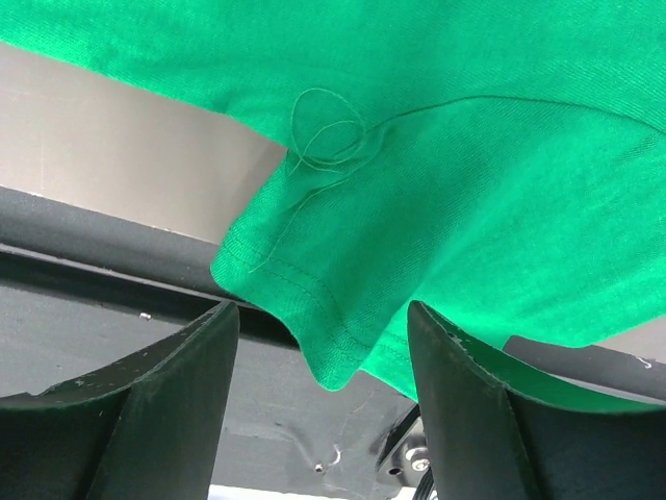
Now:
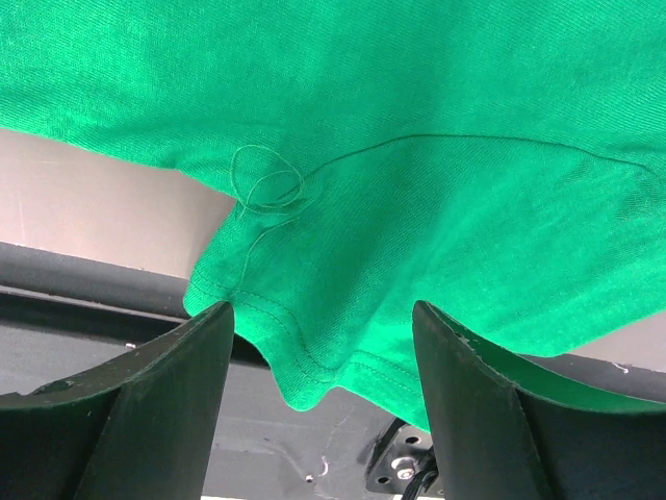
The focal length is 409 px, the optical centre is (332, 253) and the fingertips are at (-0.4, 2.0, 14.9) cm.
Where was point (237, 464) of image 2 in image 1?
[245, 450]
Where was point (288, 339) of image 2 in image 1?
[321, 314]
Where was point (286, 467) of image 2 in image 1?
[296, 454]
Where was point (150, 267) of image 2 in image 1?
[177, 228]
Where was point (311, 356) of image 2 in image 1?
[349, 331]
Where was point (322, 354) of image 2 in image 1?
[361, 329]
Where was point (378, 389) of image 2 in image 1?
[401, 373]
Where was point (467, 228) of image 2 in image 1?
[519, 204]
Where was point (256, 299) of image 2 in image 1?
[289, 270]
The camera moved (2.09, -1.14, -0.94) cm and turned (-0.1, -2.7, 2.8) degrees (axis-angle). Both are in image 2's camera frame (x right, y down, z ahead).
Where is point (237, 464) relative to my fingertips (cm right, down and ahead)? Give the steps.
Same point in image 1: (245, 450)
Lens distortion: small
Without the rotation = (245, 450) rotated by (0.1, 2.7, -2.8) degrees = (275, 451)
Parallax in x = 275 − 237 = 38 px
Pixels from centre = 275 − 332 = -57 px
Depth = (focal length × move right − pixels from centre × move ahead) ÷ parallax = (409 × 2.09 − (-57) × (-0.94)) ÷ 38 = (854.81 − 53.58) ÷ 38 = 801.23 ÷ 38 = 21.1 cm
Right of the camera ≈ -5.0 cm
Down from the camera ≈ 11.0 cm
Offset = (right, down, depth) − fingertips = (-5.0, 11.0, 21.1) − (-0.4, 2.0, 14.9) = (-4.6, 9.0, 6.2) cm
Between the fingers? no
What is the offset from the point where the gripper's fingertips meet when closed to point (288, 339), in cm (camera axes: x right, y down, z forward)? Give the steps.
Same point in image 1: (321, 314)
Lens distortion: small
Without the rotation = (321, 314) rotated by (0.1, 2.7, -2.8) degrees = (343, 313)
Parallax in x = 343 − 288 = 55 px
Pixels from centre = 343 − 332 = 11 px
Depth = (focal length × move right − pixels from centre × move ahead) ÷ parallax = (409 × 2.09 − 11 × (-0.94)) ÷ 55 = (854.81 − (-10.34)) ÷ 55 = 865.15 ÷ 55 = 15.7 cm
Right of the camera = (x − centre x) × depth ÷ focal length = (288 − 332) × 15.7 ÷ 409 = -1.7 cm
Down from the camera = (y − centre y) × depth ÷ focal length = (339 − 253) × 15.7 ÷ 409 = 3.3 cm
Offset = (right, down, depth) − fingertips = (-1.7, 3.3, 15.7) − (-0.4, 2.0, 14.9) = (-1.3, 1.3, 0.8) cm
Between the fingers? maybe
